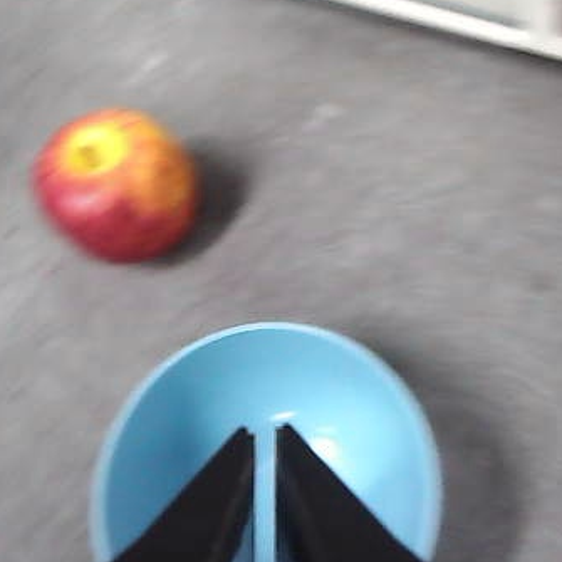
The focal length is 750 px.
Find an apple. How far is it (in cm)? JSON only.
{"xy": [116, 185], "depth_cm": 33.8}
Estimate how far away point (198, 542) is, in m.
0.08
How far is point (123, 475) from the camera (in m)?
0.28
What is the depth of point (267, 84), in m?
0.42
